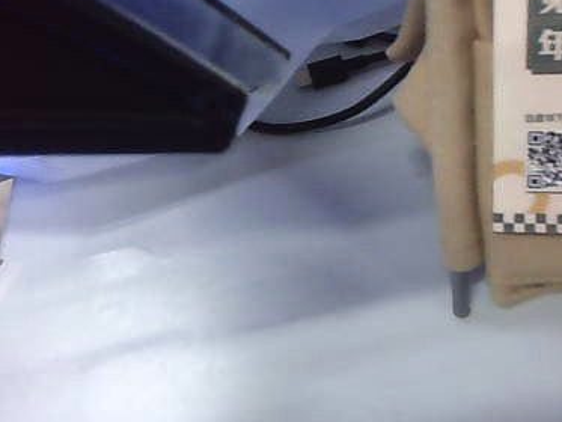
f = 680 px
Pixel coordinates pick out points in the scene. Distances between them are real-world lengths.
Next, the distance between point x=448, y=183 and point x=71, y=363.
5.5 in.

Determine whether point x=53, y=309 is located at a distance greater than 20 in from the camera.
No.

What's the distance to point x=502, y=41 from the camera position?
7.0 in.

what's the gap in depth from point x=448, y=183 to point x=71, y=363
1.7 in.

